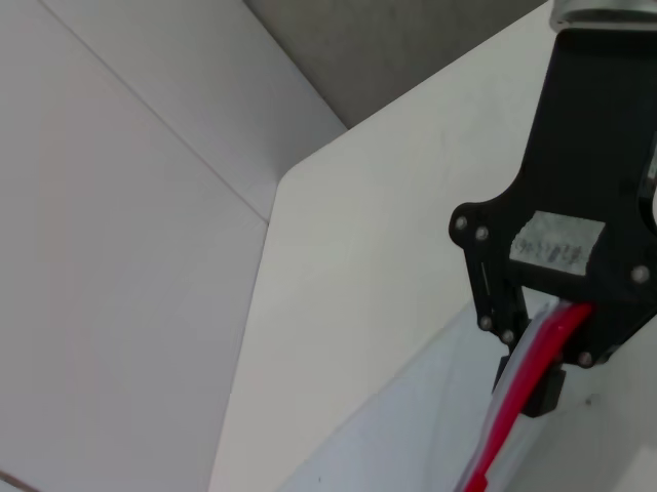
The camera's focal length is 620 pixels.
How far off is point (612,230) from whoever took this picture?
About 19.1 cm.

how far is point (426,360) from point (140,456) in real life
About 21.5 cm.

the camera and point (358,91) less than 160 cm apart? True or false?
True.

